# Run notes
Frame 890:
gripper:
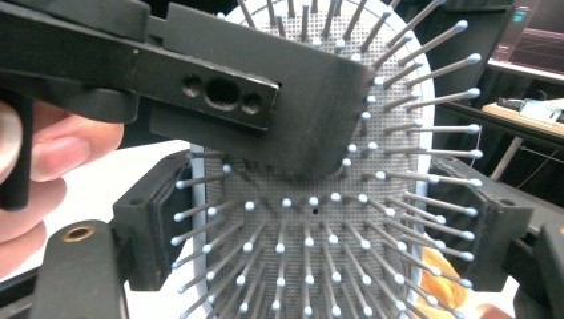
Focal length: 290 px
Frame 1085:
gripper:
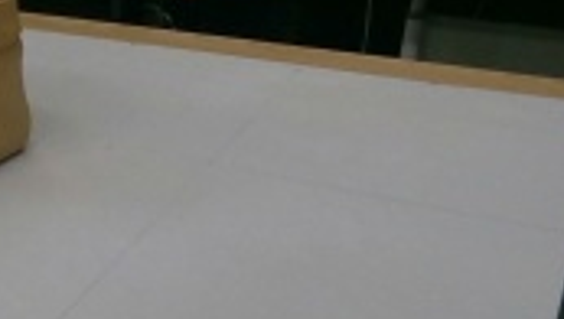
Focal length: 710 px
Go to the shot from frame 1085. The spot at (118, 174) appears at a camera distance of 31.5cm.
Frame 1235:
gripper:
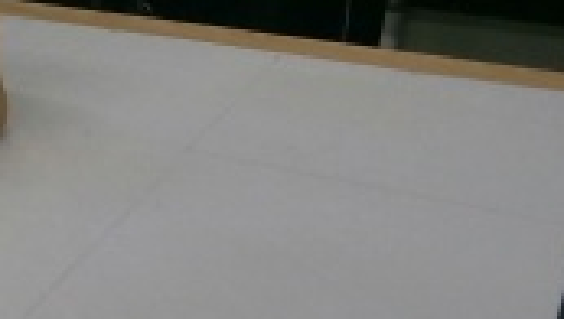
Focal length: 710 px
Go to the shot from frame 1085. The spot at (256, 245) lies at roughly 27.2cm from the camera.
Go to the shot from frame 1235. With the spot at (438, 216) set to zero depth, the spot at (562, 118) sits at 10.5cm.
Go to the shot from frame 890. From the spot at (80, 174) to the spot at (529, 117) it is 125.6cm.
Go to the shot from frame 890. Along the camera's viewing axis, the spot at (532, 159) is 127.6cm out.
